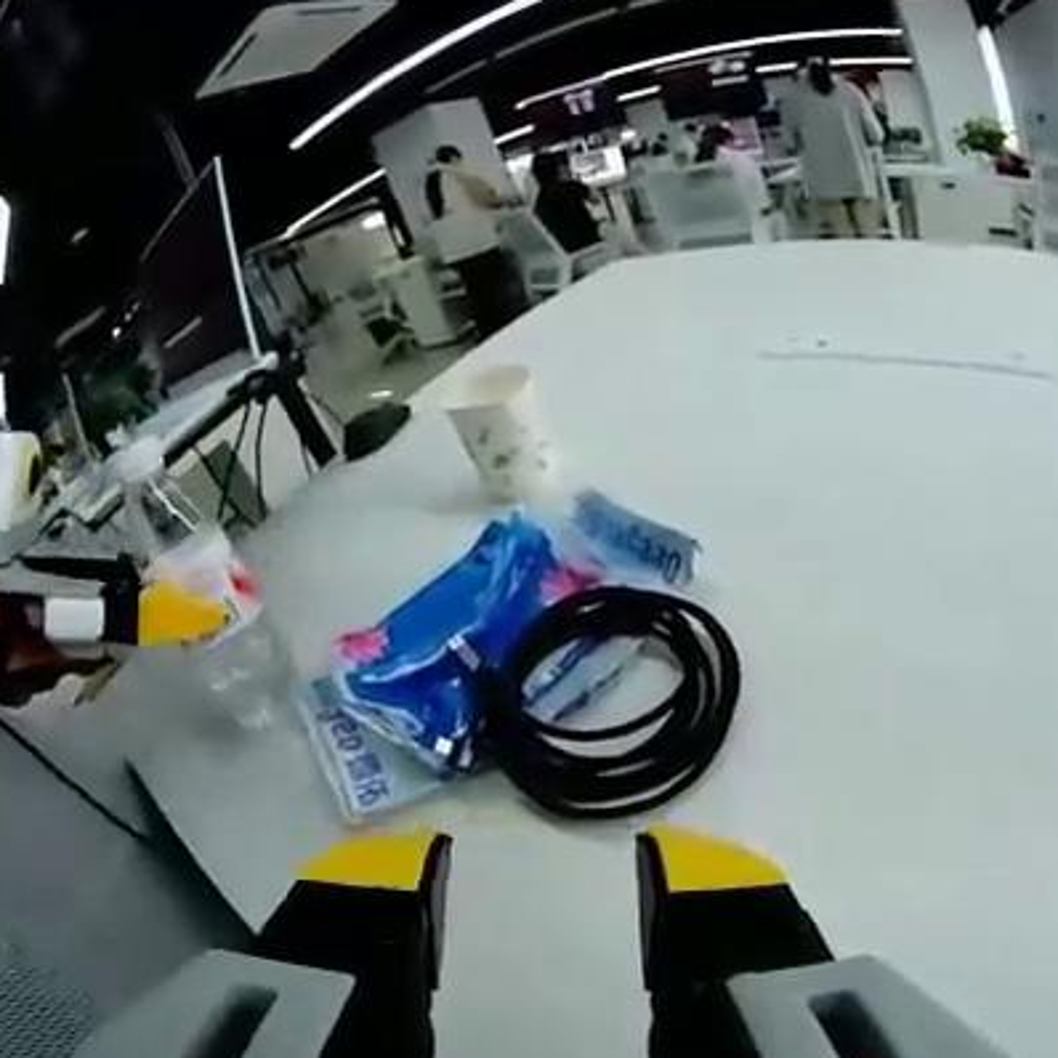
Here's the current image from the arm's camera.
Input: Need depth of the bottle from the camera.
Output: 244mm from the camera.
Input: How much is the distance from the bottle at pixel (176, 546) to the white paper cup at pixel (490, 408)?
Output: Estimated: 209mm.
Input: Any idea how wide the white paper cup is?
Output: Probably around 52mm.
